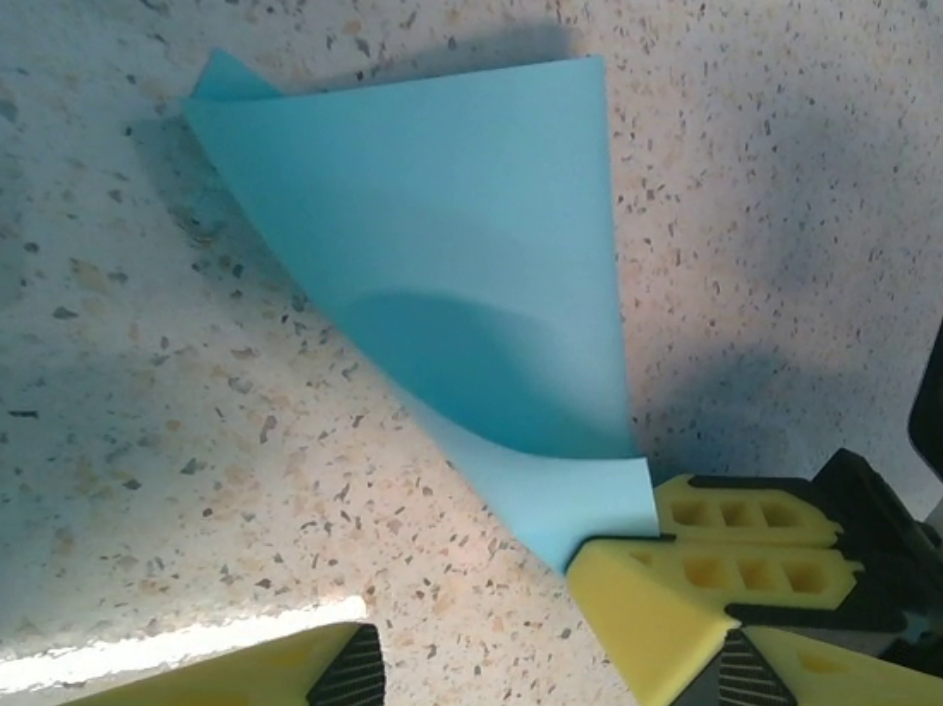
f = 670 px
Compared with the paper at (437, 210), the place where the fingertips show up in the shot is lower.
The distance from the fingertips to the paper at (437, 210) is 80 millimeters.
